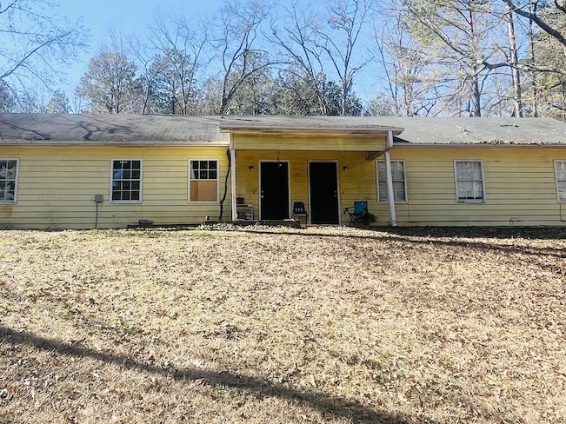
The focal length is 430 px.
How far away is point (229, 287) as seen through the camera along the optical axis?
6.46m

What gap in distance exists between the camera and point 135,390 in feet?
12.7

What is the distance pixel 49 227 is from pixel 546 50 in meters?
21.9

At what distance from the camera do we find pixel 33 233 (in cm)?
996

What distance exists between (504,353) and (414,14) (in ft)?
54.2

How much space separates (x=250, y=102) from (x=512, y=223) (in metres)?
20.9

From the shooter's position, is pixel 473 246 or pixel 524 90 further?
pixel 524 90

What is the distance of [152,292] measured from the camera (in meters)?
6.10

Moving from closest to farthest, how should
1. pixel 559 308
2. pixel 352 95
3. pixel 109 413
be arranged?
pixel 109 413, pixel 559 308, pixel 352 95

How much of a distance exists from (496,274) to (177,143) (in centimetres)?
843

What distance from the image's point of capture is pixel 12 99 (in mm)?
21263

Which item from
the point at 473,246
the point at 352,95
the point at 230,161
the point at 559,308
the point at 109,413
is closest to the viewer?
the point at 109,413

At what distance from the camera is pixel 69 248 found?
8.13 metres

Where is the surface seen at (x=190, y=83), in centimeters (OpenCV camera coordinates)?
(-675, -938, 3062)

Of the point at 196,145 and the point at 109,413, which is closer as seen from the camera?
the point at 109,413

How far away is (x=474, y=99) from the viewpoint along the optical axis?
79.7 feet

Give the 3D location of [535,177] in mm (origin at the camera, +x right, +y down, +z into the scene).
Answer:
(7545, -1077, 13220)

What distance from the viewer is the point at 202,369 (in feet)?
14.0

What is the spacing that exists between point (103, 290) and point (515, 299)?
229 inches

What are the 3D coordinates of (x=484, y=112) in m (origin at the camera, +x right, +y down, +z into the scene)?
(11.81, -5.91, 25.38)

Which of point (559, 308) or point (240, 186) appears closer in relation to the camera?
point (559, 308)

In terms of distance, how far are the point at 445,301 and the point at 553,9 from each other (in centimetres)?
1820

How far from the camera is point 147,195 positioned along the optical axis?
12057 mm
